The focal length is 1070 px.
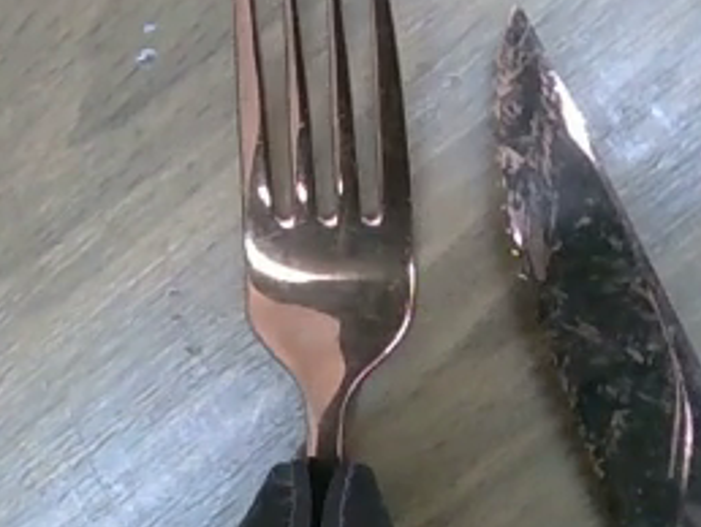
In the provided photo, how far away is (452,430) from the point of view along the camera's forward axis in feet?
0.49

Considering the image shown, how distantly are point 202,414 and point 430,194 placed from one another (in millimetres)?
45

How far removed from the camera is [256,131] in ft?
0.49

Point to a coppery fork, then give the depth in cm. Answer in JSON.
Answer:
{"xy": [330, 262], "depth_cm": 14.8}

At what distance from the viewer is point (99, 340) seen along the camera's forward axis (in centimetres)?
15.5

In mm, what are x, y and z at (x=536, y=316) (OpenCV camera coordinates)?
(26, 7, 147)

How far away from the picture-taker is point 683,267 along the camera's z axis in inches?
5.69

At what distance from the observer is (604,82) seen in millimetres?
146

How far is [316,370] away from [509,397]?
27mm

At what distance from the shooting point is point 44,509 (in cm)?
15.7

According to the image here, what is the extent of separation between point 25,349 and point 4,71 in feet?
0.13

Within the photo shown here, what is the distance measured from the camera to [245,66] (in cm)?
15.2

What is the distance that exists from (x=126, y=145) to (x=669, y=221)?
3.01 inches

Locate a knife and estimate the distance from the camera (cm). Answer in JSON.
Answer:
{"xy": [634, 376], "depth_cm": 14.2}

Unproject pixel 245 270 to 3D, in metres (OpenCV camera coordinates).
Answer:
(-0.015, 0.001, 0.150)

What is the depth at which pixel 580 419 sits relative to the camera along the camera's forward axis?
0.472ft
